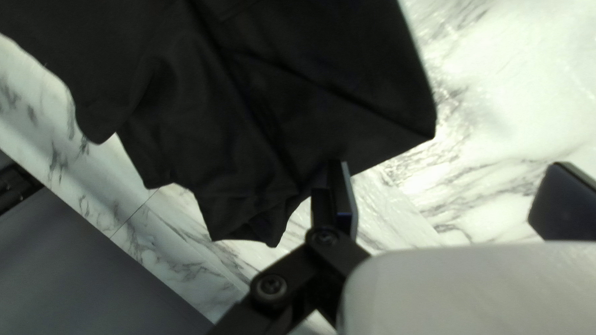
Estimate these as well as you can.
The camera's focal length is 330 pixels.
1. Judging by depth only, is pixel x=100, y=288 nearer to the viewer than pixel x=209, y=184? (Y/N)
N.
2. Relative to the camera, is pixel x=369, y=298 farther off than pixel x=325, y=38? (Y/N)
N.
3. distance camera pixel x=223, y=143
Approximately 294mm.
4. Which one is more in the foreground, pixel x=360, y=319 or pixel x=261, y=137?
Should be pixel x=360, y=319.
